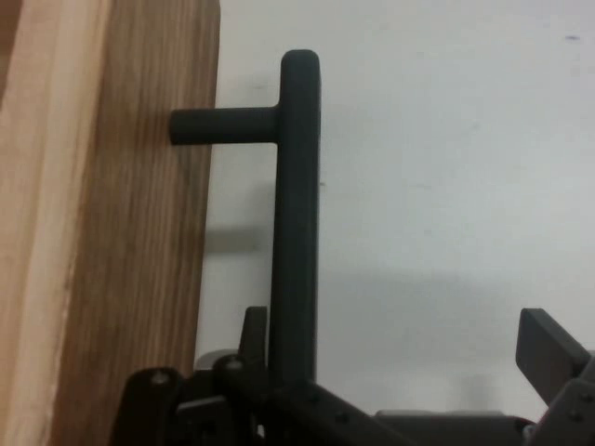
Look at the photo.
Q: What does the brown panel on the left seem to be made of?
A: It seems to be made of wood.
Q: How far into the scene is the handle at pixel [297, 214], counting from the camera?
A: 17.8 centimetres.
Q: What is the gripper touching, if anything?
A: A black bar handle
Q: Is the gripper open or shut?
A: Open
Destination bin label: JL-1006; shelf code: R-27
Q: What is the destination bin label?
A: The destination bin label is JL-1006.
